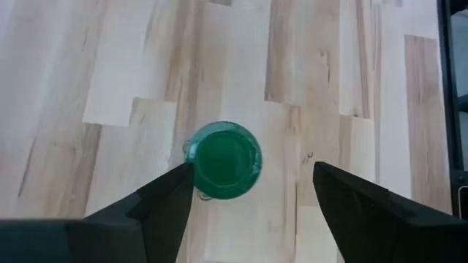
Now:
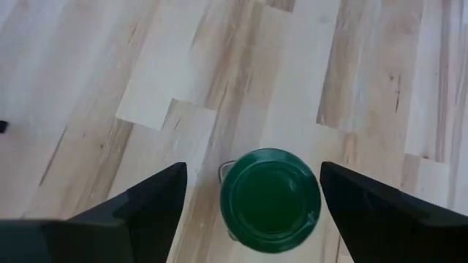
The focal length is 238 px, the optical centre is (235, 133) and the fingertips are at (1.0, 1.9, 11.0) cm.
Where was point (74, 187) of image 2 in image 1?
[54, 192]
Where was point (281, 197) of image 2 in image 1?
[232, 158]
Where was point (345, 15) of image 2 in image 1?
[277, 4]
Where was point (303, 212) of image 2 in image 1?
[250, 165]
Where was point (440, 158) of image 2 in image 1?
[366, 115]
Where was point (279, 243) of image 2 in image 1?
[237, 189]
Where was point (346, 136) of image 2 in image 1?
[291, 108]
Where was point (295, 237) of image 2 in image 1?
[247, 182]
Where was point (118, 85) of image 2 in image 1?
[80, 92]
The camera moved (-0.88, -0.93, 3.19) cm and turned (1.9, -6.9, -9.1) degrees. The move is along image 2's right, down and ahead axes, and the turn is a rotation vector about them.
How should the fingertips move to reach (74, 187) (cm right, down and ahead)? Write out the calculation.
In image 1: (54, 192)
Lens distortion: small
Corrected for the turn = (54, 192) rotated by (-1.9, 6.9, 9.1) degrees = (88, 170)
Shift in y = 170 - 187 = -17 px
Pixels from centre = 170 - 133 = 37 px
Depth = (focal length * move down - pixels from centre * move ahead) / shift = (238 * (-0.93) - 37 * 3.19) / (-17) = (-221.34 - 118.03) / (-17) = -339.37 / (-17) = 20.0 cm
Right of the camera ~ -13.8 cm
Down from the camera ~ 4.6 cm
Offset = (right, down, depth) - fingertips = (-13.8, 4.6, 20.0) - (1.0, 1.9, 11.0) = (-14.8, 2.7, 9.0) cm
If I closed now, would that point be between the fingertips? no
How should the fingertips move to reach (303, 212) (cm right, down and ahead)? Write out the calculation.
In image 1: (250, 165)
Lens distortion: small
Corrected for the turn = (250, 165) rotated by (-1.9, 6.9, 9.1) degrees = (273, 178)
Shift in y = 178 - 212 = -34 px
Pixels from centre = 178 - 133 = 45 px
Depth = (focal length * move down - pixels from centre * move ahead) / shift = (238 * (-0.93) - 45 * 3.19) / (-34) = (-221.34 - 143.55) / (-34) = -364.89 / (-34) = 10.7 cm
Right of the camera = (x - centre x) * depth / focal length = (303 - 235) * 10.7 / 238 = 3.1 cm
Down from the camera = (y - centre y) * depth / focal length = (212 - 133) * 10.7 / 238 = 3.6 cm
Offset = (right, down, depth) - fingertips = (3.1, 3.6, 10.7) - (1.0, 1.9, 11.0) = (2.1, 1.7, -0.3) cm
If I closed now, would that point be between the fingertips? maybe
